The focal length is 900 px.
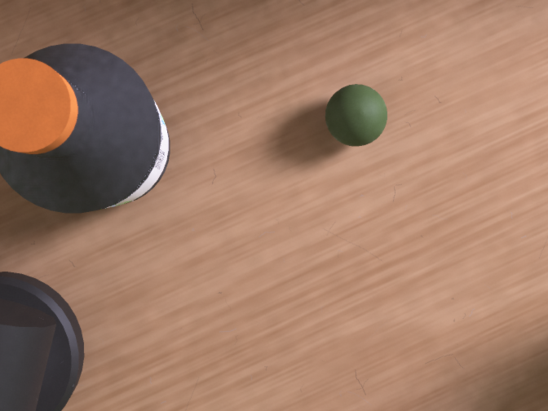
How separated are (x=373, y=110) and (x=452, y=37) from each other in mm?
89

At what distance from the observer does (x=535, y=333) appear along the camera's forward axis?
61.1 centimetres

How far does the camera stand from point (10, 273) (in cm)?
56.9

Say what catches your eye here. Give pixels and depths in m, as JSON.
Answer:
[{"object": "ball", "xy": [355, 115], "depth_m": 0.558}, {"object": "bottle", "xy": [73, 128], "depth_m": 0.302}]

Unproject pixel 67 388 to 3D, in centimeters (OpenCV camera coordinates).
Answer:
(-12.8, 11.3, 55.1)

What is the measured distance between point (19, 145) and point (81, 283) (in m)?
0.311

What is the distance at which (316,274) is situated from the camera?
23.53 inches

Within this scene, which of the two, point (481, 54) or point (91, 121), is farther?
point (481, 54)

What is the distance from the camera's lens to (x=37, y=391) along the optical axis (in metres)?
0.481

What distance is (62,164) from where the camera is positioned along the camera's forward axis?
13.85 inches

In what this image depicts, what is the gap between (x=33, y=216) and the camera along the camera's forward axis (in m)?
0.581

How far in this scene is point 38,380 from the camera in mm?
480

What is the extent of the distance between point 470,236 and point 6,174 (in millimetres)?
332

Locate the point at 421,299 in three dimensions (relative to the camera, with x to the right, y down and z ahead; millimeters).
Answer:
(99, 63, 604)

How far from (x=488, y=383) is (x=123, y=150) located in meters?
0.344

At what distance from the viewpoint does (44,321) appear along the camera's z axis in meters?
0.484
